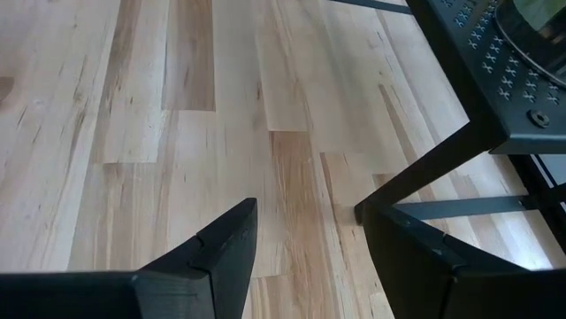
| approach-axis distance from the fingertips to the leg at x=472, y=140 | 2.7 cm. |
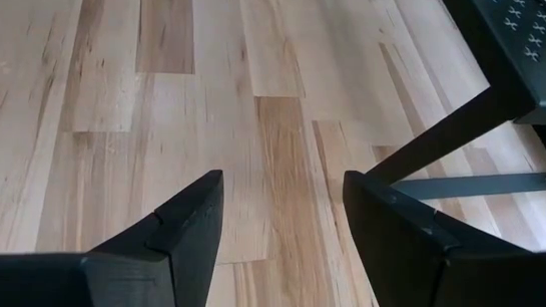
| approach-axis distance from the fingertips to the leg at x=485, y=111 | 2.6 cm. |
